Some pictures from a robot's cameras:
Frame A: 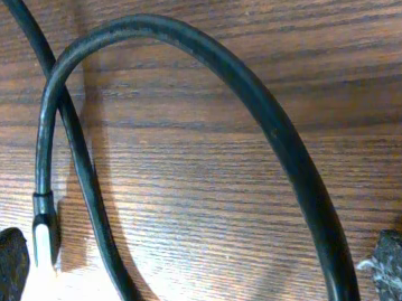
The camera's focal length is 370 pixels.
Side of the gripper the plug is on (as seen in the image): left
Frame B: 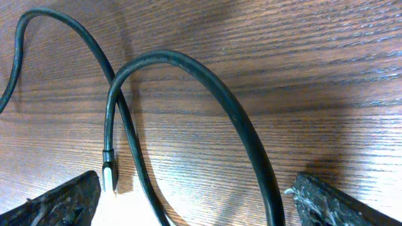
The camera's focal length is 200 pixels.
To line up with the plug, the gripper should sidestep left.
